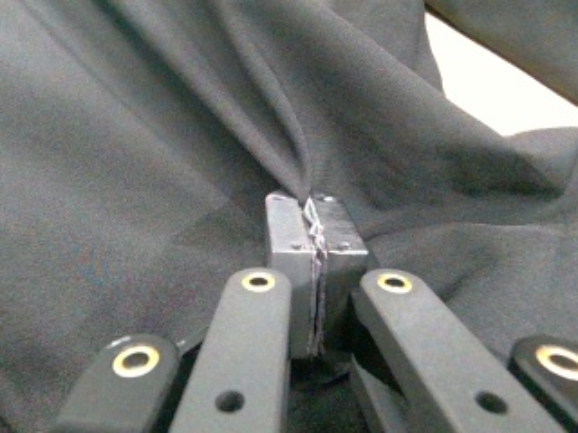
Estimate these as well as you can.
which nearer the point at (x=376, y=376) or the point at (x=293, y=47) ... point at (x=376, y=376)
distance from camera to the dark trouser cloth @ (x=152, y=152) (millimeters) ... 131
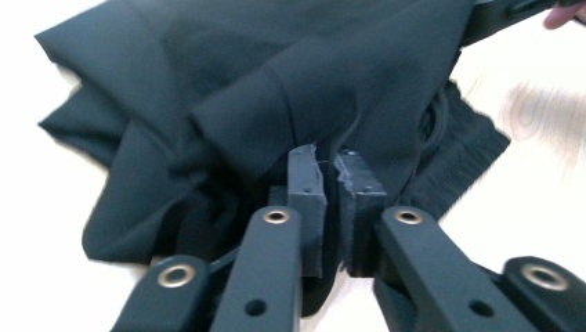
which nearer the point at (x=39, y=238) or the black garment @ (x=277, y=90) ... black garment @ (x=277, y=90)
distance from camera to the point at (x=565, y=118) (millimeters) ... 262
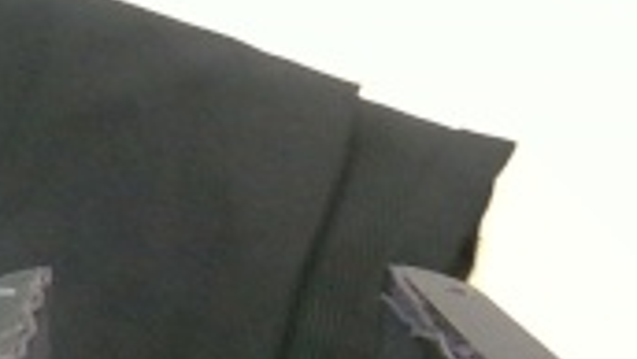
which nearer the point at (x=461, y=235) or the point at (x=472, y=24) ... point at (x=461, y=235)
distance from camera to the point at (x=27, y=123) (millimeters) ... 155
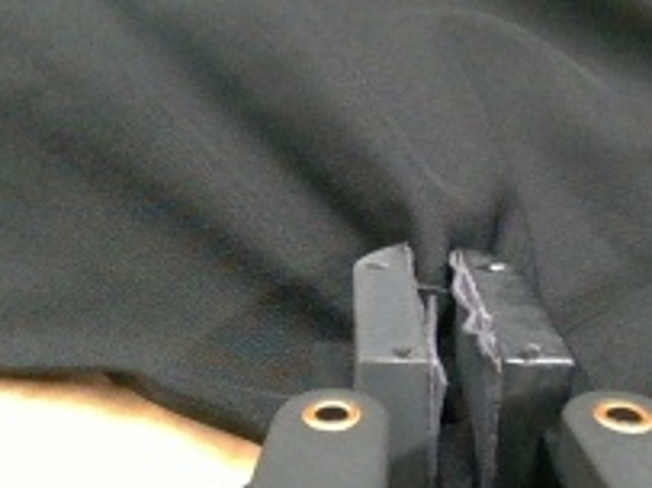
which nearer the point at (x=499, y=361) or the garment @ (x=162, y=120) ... point at (x=499, y=361)
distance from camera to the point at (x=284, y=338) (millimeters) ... 120
